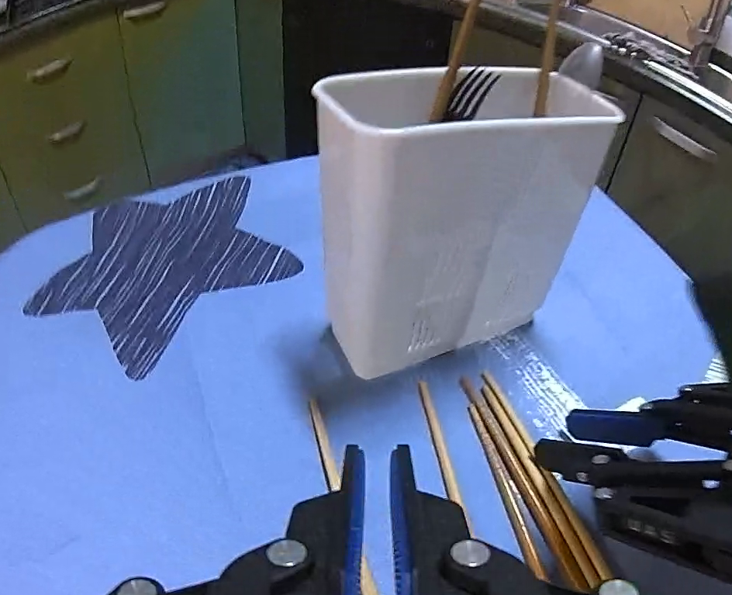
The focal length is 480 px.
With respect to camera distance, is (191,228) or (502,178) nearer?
(502,178)

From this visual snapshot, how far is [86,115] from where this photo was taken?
1229mm

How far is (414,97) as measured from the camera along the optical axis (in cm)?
21.7

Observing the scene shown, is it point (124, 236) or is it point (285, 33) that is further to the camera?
point (285, 33)

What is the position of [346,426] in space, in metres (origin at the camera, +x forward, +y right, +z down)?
(0.255, -0.011, 0.070)

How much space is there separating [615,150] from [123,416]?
2.654ft

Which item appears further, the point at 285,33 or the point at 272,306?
the point at 285,33

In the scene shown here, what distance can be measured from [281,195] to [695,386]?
34.7 centimetres

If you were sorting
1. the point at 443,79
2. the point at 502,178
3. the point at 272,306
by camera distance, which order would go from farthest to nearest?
the point at 272,306 > the point at 443,79 > the point at 502,178

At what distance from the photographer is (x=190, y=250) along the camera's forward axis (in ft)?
1.159

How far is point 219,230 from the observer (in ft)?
1.221

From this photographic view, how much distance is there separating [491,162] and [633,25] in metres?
1.166

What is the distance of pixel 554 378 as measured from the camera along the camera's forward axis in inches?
11.18

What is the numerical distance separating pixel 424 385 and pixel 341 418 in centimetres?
5.3

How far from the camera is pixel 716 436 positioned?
17.3 centimetres

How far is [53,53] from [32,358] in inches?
49.31

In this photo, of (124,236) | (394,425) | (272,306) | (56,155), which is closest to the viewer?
(394,425)

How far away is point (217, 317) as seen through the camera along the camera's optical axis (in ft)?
1.007

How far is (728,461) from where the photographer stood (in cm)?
13.5

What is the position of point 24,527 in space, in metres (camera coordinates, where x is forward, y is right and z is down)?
(0.194, -0.194, 0.122)

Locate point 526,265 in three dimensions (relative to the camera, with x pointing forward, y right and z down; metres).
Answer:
(0.257, 0.089, -0.019)

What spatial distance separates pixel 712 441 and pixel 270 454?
227mm

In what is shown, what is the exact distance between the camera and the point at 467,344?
294 mm
